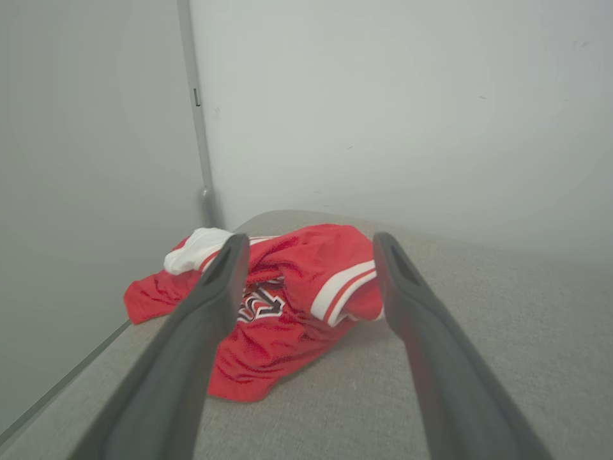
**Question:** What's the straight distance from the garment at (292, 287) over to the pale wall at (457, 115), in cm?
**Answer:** 44.9 centimeters

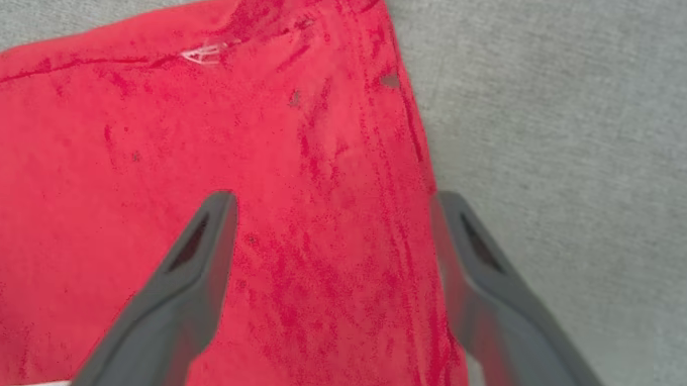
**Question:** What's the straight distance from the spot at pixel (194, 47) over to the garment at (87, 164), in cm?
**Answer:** 6.8 centimeters

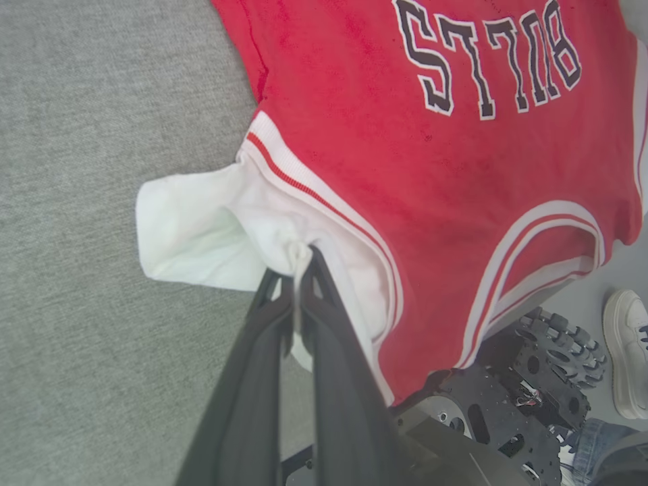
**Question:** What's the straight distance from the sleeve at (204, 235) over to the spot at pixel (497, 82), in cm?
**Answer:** 19.8 centimeters

